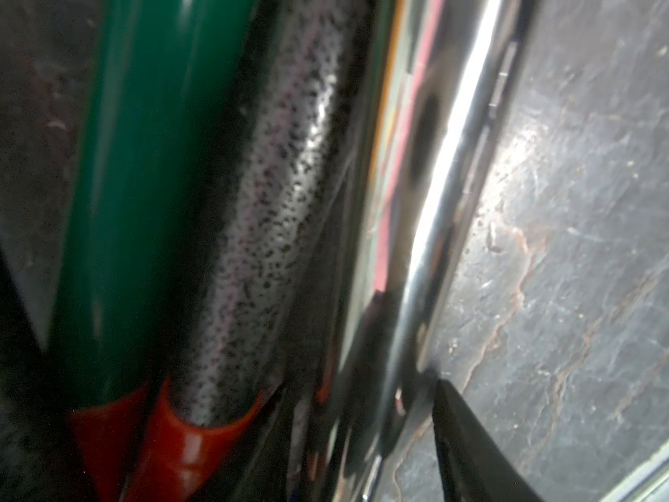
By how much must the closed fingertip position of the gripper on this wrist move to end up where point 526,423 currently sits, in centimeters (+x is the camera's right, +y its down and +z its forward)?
(6.2, 1.2, 0.3)

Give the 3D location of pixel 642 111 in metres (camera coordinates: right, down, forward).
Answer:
(0.087, -0.037, 0.070)

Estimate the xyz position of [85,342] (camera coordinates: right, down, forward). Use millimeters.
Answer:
(-54, 19, 67)

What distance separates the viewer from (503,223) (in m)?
0.08

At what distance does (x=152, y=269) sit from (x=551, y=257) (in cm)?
10.9

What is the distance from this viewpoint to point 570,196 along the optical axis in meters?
0.08

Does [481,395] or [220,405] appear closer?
[220,405]

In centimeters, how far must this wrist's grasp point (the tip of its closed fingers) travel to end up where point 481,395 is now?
4.3

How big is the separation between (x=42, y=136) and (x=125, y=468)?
83mm

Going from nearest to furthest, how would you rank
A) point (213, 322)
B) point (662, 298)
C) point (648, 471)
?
point (213, 322) → point (662, 298) → point (648, 471)

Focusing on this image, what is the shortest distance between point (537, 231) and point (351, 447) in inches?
3.10

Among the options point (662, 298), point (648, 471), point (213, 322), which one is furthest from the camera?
point (648, 471)

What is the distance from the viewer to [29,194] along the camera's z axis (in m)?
0.08

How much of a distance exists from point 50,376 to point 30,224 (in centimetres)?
4.2

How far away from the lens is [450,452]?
0.234 feet

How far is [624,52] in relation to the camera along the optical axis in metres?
0.07

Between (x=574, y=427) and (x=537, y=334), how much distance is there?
0.04 metres

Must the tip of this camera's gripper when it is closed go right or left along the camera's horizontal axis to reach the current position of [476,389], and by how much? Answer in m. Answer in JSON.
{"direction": "right", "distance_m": 0.041}

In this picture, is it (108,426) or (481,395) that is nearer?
(108,426)

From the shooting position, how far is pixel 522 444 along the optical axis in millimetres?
101

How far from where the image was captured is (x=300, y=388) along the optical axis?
0.10 meters

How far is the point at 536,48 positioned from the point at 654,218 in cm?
6.3

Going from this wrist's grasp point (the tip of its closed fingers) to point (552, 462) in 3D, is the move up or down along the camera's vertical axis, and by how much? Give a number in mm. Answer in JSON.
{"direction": "down", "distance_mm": 29}

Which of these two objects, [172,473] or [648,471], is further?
[648,471]

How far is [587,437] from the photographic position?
100 millimetres

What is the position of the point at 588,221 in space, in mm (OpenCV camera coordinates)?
(78, -8, 79)

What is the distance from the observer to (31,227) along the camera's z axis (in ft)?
0.28
